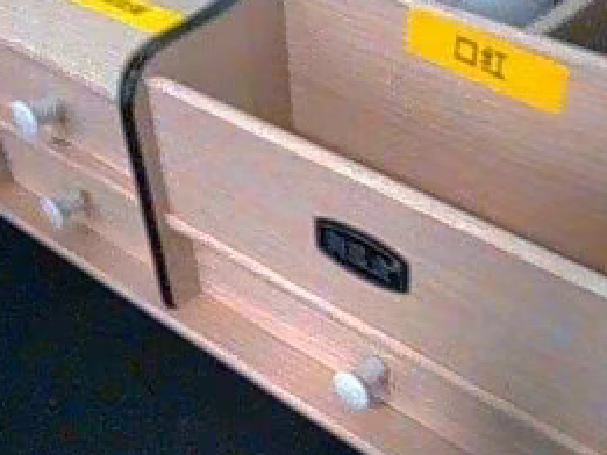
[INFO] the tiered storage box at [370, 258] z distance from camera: 228 millimetres.
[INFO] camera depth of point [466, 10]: 264 millimetres.
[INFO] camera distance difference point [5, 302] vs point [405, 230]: 114 millimetres.
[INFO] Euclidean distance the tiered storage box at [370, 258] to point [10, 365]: 142 millimetres.
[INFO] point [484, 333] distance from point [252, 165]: 77 millimetres.
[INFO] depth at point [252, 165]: 246 millimetres.
